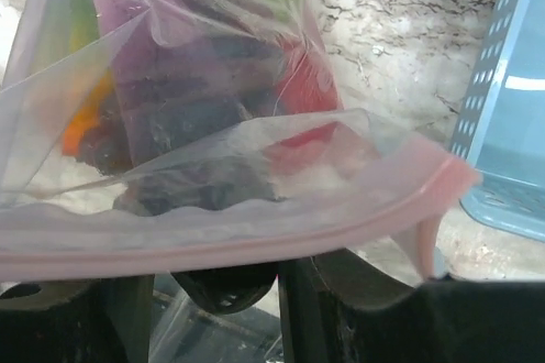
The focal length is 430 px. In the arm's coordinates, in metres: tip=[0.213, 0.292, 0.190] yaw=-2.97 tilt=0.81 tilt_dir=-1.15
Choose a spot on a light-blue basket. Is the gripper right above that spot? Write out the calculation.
Light-blue basket: at (524, 122)
Spot straight below the gripper: (298, 158)
Gap right in the picture ≈ 0.148 m
Gap up in the picture ≈ 0.025 m
Picture right, in the arm's axes = (cos(yaw), sin(yaw)) = (cos(-2.97), sin(-2.97)) = (-0.985, -0.171)
Picture up, in the arm's axes = (-sin(yaw), cos(yaw)) = (0.171, -0.985)
Move = gap right × picture right + gap up × picture up = 0.148 × (-0.985, -0.171) + 0.025 × (0.171, -0.985) = (-0.142, -0.050) m
Target = tip + move = (0.213, 0.292) + (-0.142, -0.050) = (0.071, 0.242) m
Distance to move = √((-0.142)² + (-0.050)²) = 0.151 m
Lined up (within 0.02 m)? 0.151 ≥ 0.02, so no
